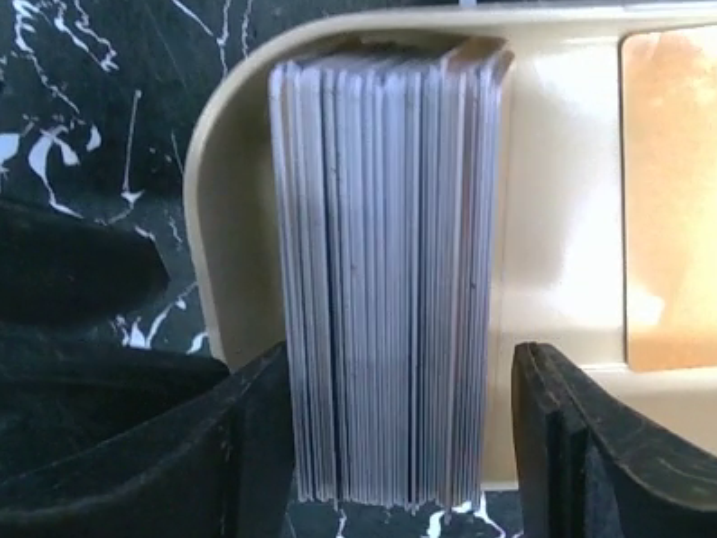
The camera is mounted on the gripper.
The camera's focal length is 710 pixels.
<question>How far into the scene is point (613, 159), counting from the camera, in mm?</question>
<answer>Point (613, 159) sits about 162 mm away.</answer>
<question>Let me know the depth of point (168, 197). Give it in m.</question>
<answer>Roughly 0.188 m.</answer>
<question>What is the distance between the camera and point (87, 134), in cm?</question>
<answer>Point (87, 134) sits about 18.5 cm away.</answer>
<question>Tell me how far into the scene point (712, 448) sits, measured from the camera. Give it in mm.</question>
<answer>Estimated at 176 mm.</answer>
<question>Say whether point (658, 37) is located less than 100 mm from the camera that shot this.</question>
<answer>no</answer>
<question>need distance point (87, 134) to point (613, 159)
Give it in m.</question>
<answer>Close to 0.129 m.</answer>
